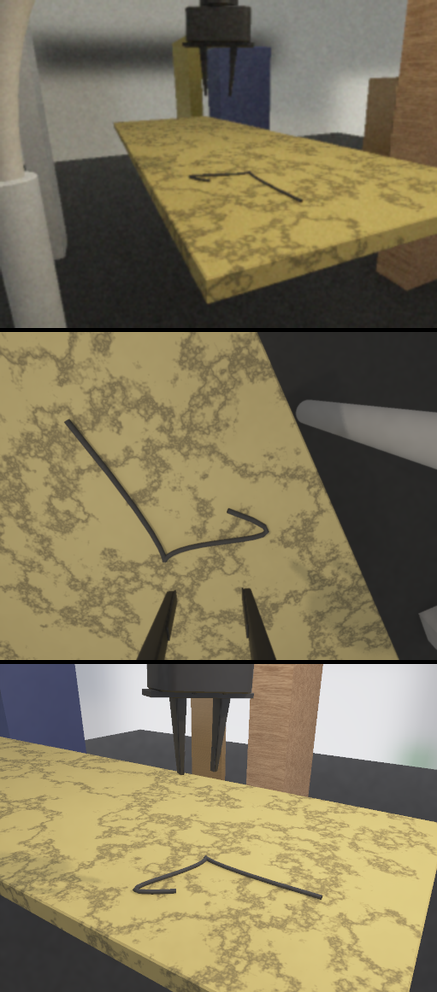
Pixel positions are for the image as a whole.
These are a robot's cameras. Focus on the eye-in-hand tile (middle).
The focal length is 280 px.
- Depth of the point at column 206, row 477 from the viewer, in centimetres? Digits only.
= 29.7
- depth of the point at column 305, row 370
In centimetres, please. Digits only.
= 103.7
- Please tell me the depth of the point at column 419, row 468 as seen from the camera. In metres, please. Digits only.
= 1.199
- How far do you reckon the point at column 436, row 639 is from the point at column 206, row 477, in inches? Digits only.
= 69.3
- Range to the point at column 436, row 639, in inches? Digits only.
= 56.0
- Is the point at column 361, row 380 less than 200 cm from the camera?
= Yes.
